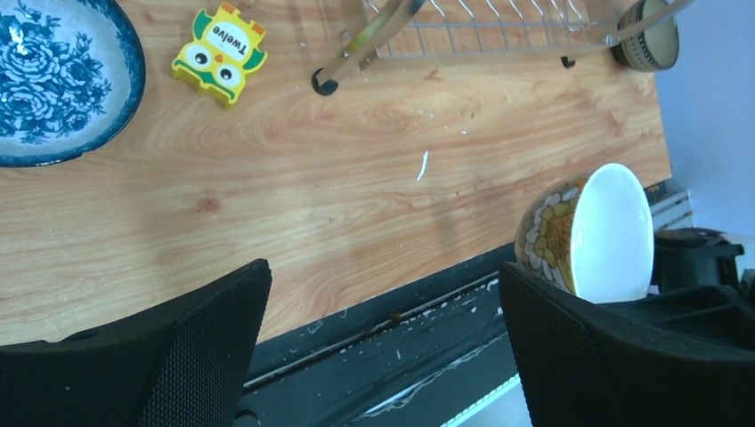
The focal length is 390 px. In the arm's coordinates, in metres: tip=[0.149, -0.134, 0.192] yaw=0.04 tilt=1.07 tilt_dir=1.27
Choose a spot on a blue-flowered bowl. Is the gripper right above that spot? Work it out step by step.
Blue-flowered bowl: pixel (53, 80)
Where the gripper would land: (265, 257)
Error right in the image ≈ -0.139 m
Error up in the image ≈ 0.109 m
Image right, in the arm's axes = (cos(yaw), sin(yaw)) = (cos(0.04), sin(0.04)) = (0.999, 0.040)
Image up, in the arm's axes = (-sin(yaw), cos(yaw)) = (-0.040, 0.999)
Move = error right × image right + error up × image up = -0.139 × (0.999, 0.040) + 0.109 × (-0.040, 0.999) = (-0.143, 0.103) m
New position = tip + move = (0.149, -0.134) + (-0.143, 0.103) = (0.006, -0.031) m
Distance to move = √((-0.143)² + 0.103²) = 0.176 m
Lined up (within 0.02 m)? 0.176 ≥ 0.02, so no
